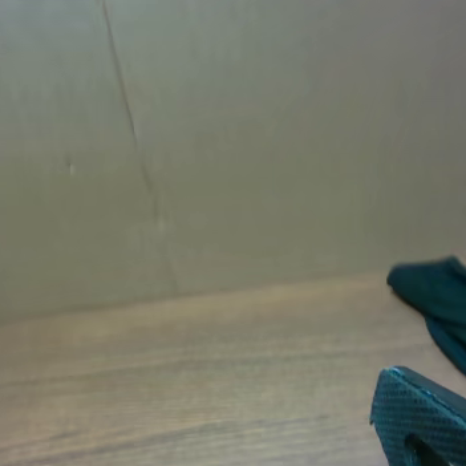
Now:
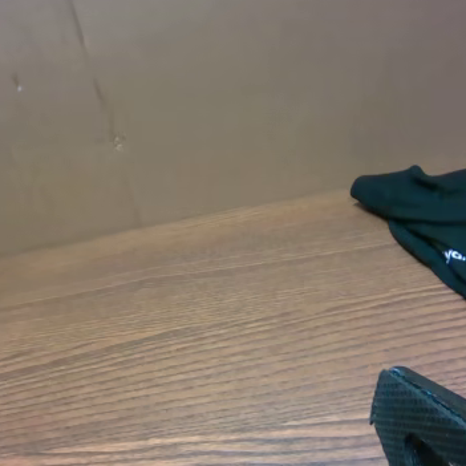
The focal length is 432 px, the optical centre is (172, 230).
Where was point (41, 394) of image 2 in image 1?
out of view
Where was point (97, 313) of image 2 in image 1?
[138, 396]
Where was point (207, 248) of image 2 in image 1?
[244, 330]
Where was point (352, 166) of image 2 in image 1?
[387, 251]
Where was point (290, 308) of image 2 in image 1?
[328, 410]
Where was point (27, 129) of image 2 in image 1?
[76, 204]
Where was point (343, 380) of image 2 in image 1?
out of view
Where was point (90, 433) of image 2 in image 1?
out of view
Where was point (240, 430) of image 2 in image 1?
out of view
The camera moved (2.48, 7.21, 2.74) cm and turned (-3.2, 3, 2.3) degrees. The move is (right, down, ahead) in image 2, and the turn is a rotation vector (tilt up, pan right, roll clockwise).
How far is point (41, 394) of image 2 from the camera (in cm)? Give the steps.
Match in image 1: out of view, so can't triangulate
Depth by eye ≈ 37.7 cm
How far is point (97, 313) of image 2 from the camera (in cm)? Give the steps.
Match in image 1: (138, 396)
Lens distortion: small
With the camera's turn undone = (138, 396) rotated by (3.2, -3, -2.3) degrees = (122, 371)
Disparity in y = 371 - 313 = 58 px
Pixels from centre = 371 - 230 = 141 px
Depth = (focal length · move down - pixels from centre · move ahead) / disparity = (432 · 7.21 - 141 · 2.74) / 58 = (3114.72 - 386.34) / 58 = 2728.38 / 58 = 47.0 cm
